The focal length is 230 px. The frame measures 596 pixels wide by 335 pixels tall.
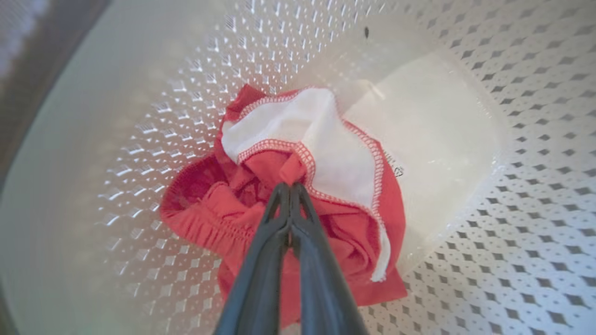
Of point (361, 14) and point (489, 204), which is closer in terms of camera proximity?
point (361, 14)

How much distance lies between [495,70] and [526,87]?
0.02 m

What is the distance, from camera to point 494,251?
0.532ft

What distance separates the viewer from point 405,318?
6.83 inches

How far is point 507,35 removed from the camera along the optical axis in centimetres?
13.6

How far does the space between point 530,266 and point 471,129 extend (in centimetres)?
11.6

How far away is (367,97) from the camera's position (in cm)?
20.9

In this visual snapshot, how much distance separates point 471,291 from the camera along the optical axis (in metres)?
0.15

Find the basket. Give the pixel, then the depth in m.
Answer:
(522, 218), 0.159 m

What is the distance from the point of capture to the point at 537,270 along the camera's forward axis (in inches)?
5.21

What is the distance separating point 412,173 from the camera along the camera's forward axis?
8.26 inches

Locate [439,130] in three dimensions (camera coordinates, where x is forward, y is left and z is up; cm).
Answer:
(20.7, -13.3, 2.7)

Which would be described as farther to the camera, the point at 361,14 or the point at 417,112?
the point at 417,112

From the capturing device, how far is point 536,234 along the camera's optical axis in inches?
5.72

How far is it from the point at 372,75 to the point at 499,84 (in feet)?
0.31

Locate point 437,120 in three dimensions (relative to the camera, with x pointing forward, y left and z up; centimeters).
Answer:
(20.7, -13.1, 3.6)

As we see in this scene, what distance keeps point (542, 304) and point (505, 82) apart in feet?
0.48

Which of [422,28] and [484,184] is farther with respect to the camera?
[484,184]
